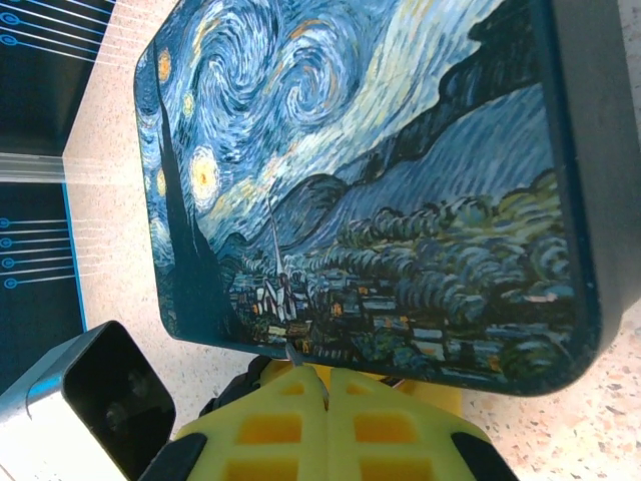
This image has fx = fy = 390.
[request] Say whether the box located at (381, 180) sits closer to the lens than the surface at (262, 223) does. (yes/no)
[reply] yes
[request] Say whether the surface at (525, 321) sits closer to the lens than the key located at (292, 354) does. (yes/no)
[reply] yes
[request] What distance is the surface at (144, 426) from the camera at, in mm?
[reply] 122
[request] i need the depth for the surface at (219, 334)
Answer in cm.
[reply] 14.0
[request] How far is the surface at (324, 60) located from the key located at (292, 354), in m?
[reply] 0.076
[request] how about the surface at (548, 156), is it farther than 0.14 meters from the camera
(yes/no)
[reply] no
